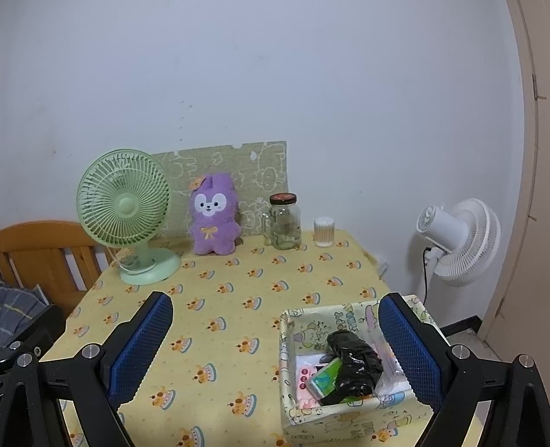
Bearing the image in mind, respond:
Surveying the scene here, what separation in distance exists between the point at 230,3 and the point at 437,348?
0.856 metres

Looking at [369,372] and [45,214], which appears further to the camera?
[45,214]

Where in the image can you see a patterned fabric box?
[345, 413]

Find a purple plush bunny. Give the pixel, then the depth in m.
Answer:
[214,221], 0.685 m

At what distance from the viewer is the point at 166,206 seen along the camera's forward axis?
1.841 feet

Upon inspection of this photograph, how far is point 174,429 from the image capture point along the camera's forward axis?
0.813 feet

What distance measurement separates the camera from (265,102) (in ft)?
2.252

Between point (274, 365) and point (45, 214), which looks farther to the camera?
point (45, 214)

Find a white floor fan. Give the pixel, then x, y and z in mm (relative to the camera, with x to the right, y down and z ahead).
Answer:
(460, 241), at (557, 54, 660)

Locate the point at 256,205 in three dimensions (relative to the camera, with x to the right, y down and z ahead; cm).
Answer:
(-5.4, -5.2, 79.0)

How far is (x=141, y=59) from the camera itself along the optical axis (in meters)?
0.600

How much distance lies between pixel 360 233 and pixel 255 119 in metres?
0.488

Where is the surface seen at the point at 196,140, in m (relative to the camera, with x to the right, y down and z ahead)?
(-0.222, -0.235, 0.707)

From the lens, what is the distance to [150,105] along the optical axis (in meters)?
0.656

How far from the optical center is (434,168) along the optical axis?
2.579 ft

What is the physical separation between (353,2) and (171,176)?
0.780 metres

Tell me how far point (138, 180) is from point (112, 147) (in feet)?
1.080

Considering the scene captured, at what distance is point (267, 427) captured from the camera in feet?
0.849

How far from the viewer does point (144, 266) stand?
0.613 m

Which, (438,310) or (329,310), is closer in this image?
(329,310)
